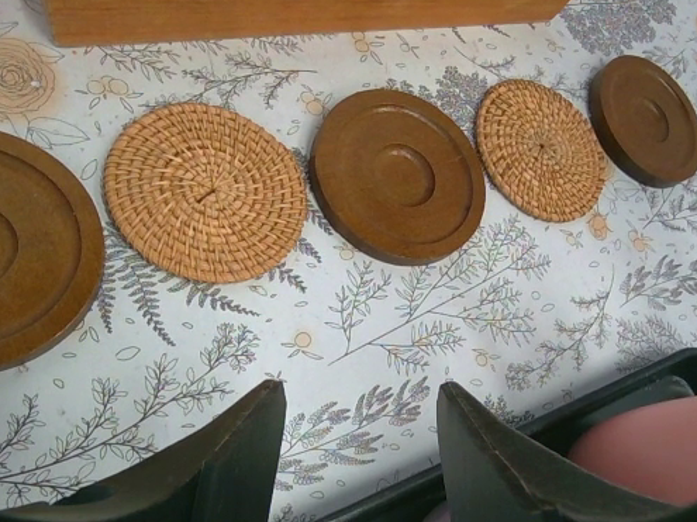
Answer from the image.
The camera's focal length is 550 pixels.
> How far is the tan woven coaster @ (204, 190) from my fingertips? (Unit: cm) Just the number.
17.2
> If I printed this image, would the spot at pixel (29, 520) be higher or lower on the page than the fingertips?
lower
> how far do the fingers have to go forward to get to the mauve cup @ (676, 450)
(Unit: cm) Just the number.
3.0
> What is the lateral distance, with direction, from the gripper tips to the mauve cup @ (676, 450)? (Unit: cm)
right 14.0
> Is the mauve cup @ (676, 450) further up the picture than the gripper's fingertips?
no
